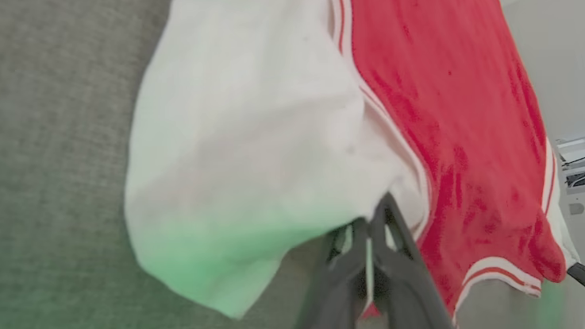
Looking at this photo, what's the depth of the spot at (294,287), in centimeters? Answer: 14.8 centimeters
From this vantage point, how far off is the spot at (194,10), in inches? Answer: 4.6 inches
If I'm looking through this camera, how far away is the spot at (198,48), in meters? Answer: 0.115 meters
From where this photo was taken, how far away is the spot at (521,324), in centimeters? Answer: 27.9 centimeters
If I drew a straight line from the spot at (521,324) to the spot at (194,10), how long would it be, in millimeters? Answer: 308 millimeters
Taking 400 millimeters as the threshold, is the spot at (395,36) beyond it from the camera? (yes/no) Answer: no
